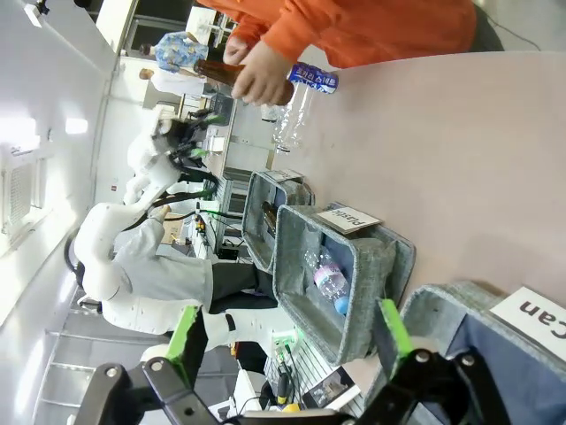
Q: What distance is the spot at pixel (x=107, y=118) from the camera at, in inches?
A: 189.0 inches
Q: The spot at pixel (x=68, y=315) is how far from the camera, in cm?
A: 371.4 centimetres
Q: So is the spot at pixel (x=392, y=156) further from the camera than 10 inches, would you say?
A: yep
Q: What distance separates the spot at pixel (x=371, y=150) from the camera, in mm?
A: 586 millimetres
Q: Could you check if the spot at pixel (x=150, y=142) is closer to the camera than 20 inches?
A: nope
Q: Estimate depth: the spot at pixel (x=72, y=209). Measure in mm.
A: 3883 millimetres
